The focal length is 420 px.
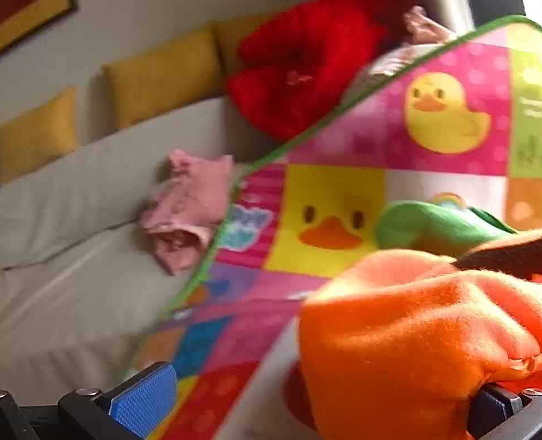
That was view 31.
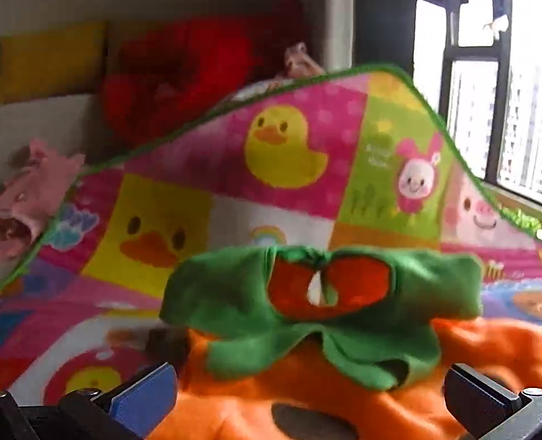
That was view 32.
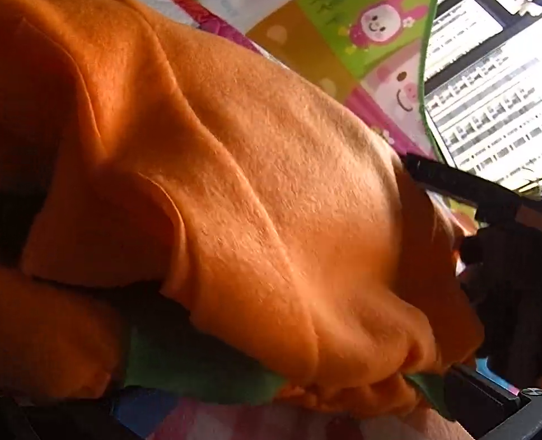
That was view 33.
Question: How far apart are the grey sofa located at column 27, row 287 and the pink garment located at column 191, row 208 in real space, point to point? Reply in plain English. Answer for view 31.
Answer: The grey sofa located at column 27, row 287 and the pink garment located at column 191, row 208 are 21.3 inches apart.

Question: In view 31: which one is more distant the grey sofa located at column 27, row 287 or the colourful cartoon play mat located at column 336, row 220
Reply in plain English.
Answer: Of the grey sofa located at column 27, row 287 and the colourful cartoon play mat located at column 336, row 220, the one farther from the camera is the grey sofa.

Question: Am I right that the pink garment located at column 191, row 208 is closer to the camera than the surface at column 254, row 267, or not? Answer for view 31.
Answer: no

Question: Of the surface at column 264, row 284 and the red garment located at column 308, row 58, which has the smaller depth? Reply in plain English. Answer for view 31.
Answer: Out of the surface at column 264, row 284 and the red garment located at column 308, row 58, closest to the camera is the surface at column 264, row 284.

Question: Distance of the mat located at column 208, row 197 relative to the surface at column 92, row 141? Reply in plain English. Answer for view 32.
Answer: The 3D distance between the surface at column 92, row 141 and the mat located at column 208, row 197 comes to 25.7 inches.

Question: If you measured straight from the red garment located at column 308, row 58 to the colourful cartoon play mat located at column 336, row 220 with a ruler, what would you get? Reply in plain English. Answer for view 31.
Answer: In the real scene, the red garment located at column 308, row 58 and the colourful cartoon play mat located at column 336, row 220 are separated by 20.7 inches, point to point.

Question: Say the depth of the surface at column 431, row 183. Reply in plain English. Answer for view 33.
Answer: The z-distance from the camera to the surface at column 431, row 183 is 10.7 inches.

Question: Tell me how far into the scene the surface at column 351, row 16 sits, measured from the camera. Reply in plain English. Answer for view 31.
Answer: The camera sees the surface at column 351, row 16 at a depth of 38.9 inches.

